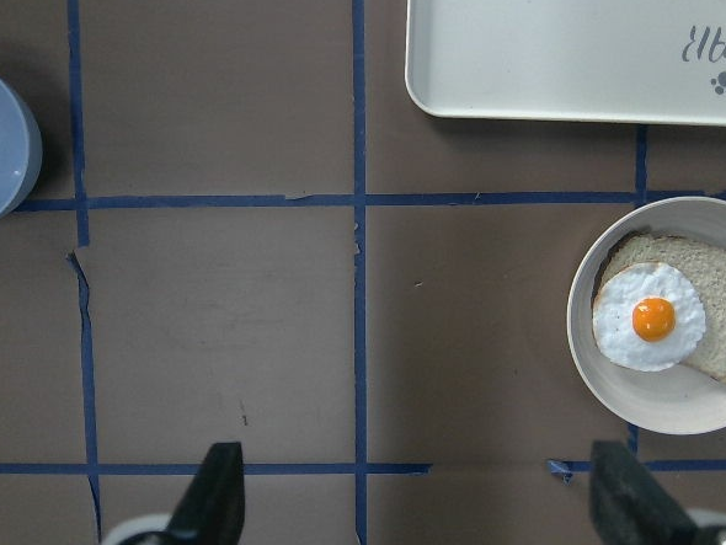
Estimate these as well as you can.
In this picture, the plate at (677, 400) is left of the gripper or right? It's right for the plate at (677, 400).
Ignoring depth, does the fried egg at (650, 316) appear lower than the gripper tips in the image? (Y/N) N.
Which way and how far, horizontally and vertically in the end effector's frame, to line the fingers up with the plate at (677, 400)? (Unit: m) Go 0.256 metres right and 0.111 metres down.
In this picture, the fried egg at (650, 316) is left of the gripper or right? It's right for the fried egg at (650, 316).
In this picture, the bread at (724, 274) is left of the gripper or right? It's right for the bread at (724, 274).
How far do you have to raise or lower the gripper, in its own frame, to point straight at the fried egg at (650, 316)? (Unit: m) It's 0.030 metres down.
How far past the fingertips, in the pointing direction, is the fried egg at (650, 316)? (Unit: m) The fried egg at (650, 316) is 0.306 metres ahead.
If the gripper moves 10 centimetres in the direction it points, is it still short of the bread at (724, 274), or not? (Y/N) Y.
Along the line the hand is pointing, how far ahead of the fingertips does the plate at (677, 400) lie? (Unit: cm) 33.1 centimetres forward.
